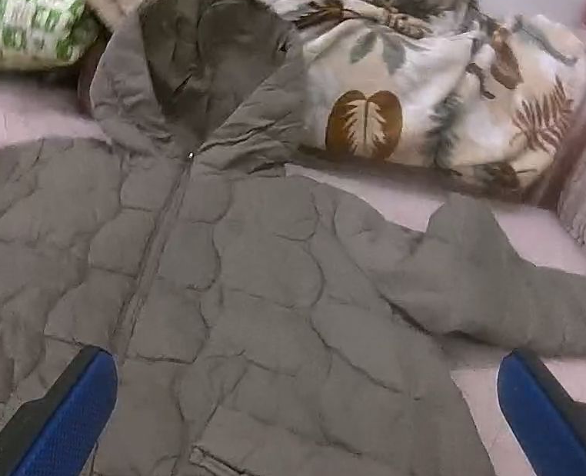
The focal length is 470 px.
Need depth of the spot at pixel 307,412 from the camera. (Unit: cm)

29.9

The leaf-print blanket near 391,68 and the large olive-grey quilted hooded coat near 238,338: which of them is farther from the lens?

leaf-print blanket

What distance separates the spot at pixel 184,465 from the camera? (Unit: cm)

24.7

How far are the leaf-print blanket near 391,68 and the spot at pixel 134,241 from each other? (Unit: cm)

47.9

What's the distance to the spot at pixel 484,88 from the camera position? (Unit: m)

0.728

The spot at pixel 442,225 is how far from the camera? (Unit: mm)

475

